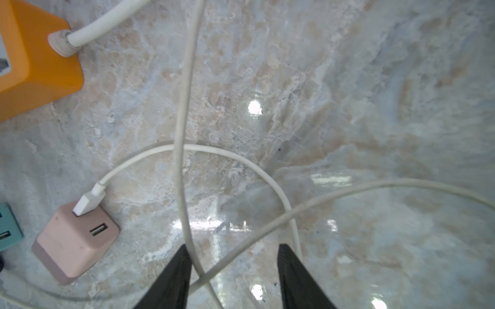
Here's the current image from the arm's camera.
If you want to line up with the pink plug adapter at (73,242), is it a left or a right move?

left

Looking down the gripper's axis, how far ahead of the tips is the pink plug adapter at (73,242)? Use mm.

about 19 millimetres

